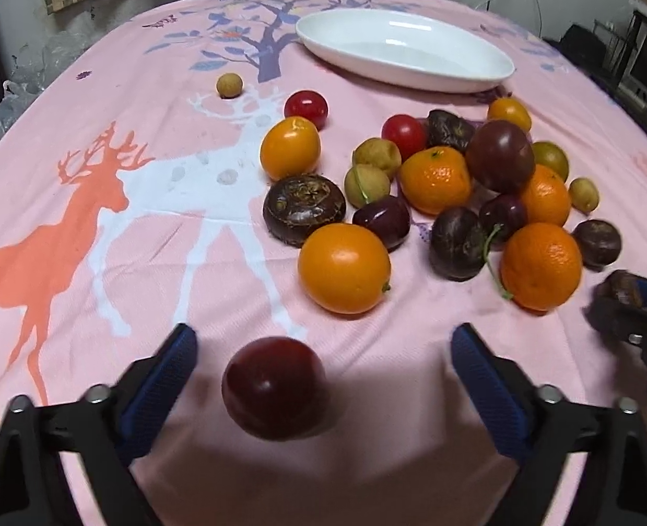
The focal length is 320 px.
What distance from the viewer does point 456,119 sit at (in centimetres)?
19.8

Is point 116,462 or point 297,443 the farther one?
point 297,443

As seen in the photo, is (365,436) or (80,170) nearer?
(365,436)

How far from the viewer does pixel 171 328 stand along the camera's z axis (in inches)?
5.18

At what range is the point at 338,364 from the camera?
0.127 meters

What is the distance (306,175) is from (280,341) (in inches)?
3.59

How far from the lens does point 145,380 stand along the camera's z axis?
0.248 ft

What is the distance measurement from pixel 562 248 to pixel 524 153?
2.08 inches

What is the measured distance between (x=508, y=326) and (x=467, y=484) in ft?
0.254

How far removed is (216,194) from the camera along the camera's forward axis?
180 millimetres

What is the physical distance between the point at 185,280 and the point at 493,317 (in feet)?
0.494

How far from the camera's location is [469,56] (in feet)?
1.057

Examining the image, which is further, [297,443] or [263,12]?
[263,12]

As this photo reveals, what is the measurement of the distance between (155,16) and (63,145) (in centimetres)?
43.5

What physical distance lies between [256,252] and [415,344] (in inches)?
3.46

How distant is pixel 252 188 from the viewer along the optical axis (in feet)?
0.603

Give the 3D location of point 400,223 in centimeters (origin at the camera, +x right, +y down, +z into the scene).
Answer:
(3.7, -1.8, 15.0)

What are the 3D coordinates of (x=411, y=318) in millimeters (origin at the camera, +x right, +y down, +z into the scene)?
(39, 25, 140)

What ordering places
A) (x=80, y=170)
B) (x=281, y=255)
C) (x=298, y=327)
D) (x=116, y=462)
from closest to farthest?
(x=116, y=462)
(x=298, y=327)
(x=281, y=255)
(x=80, y=170)

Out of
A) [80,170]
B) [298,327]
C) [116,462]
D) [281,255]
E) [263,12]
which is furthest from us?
[263,12]

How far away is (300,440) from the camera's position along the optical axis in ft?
0.359

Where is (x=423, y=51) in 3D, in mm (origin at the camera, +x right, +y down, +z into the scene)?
(128, -265, 328)

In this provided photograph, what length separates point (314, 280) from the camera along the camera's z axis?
126 millimetres
